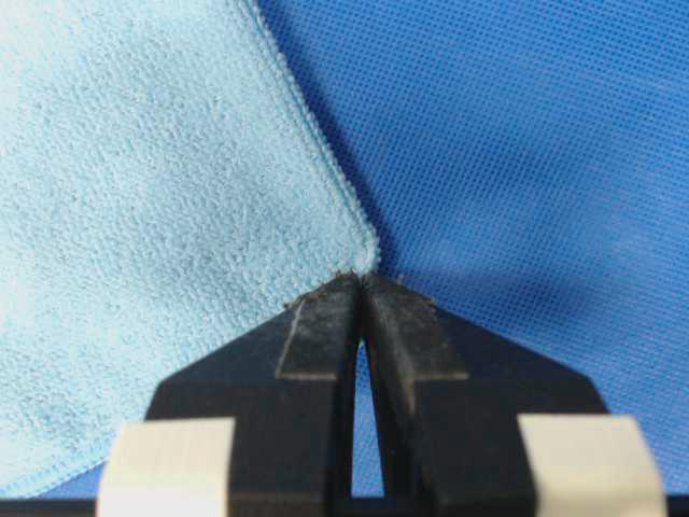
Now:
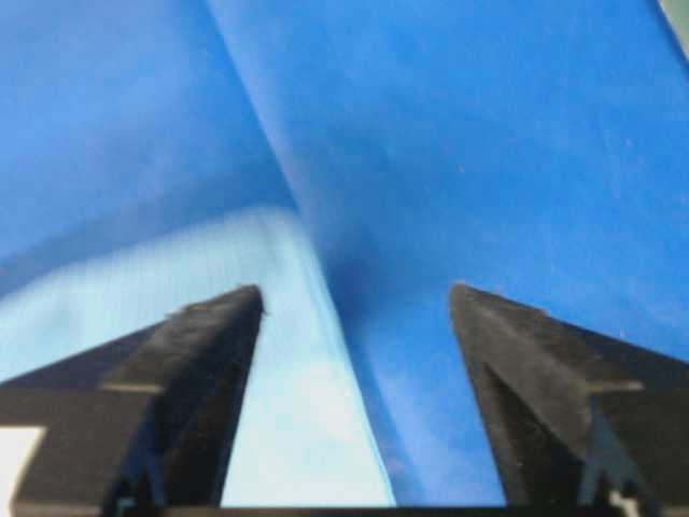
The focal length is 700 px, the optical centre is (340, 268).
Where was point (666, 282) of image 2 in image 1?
out of view
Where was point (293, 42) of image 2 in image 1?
out of view
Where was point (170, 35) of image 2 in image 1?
out of view
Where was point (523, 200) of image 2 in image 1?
out of view
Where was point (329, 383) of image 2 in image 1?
out of view
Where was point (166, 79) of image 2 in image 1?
out of view
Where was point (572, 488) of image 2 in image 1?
on the gripper
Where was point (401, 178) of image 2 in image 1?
out of view
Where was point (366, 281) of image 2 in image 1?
out of view
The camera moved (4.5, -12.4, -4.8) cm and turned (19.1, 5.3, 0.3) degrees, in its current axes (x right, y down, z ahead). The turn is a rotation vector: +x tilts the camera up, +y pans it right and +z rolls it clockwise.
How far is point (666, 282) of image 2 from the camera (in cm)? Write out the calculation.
In image 1: out of view, so can't triangulate
Estimated depth: about 26.0 cm
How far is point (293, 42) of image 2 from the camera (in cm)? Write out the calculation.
In image 1: out of view, so can't triangulate
Estimated depth: about 27.7 cm
